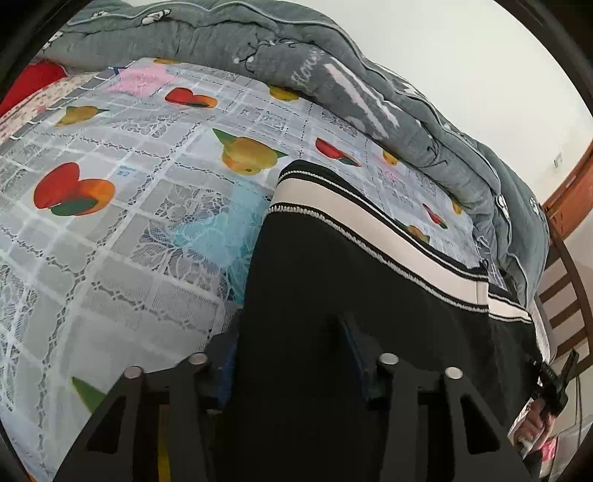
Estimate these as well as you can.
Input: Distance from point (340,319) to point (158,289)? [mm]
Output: 97
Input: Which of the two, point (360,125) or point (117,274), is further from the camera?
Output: point (360,125)
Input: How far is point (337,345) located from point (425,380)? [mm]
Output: 54
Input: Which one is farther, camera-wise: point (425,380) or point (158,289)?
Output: point (158,289)
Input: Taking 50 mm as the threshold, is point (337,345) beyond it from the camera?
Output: yes
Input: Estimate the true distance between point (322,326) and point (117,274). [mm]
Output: 114
